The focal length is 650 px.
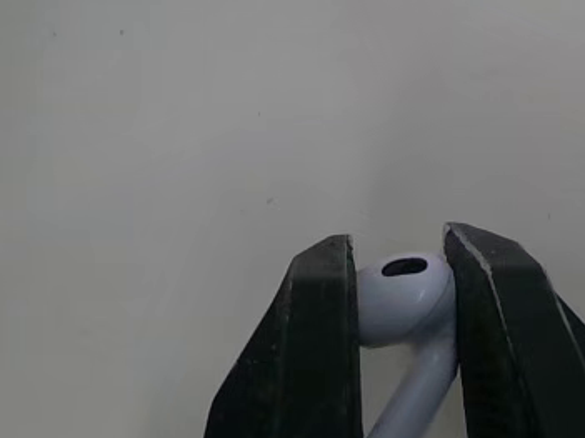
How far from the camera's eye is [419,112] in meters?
0.117

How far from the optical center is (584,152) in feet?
0.358

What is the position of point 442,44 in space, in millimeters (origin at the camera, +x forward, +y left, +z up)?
(117, -28, 32)

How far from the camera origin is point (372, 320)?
0.089 m

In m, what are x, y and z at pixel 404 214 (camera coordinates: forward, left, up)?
(0.118, -0.020, 0.001)

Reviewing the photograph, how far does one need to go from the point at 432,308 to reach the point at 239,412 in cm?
3.3

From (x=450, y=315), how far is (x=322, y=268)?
0.021 metres

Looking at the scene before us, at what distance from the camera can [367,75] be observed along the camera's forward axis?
12.1 centimetres

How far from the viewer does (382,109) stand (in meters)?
0.120

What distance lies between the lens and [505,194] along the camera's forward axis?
0.112 m

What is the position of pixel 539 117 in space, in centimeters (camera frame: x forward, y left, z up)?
(11.1, -4.4, 1.8)

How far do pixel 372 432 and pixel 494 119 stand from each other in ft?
0.192

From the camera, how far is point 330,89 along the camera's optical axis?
0.401 ft

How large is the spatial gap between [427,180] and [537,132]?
0.021 m

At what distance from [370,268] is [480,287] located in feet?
0.059

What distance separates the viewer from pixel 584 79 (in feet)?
0.362

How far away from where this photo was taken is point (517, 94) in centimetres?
11.2
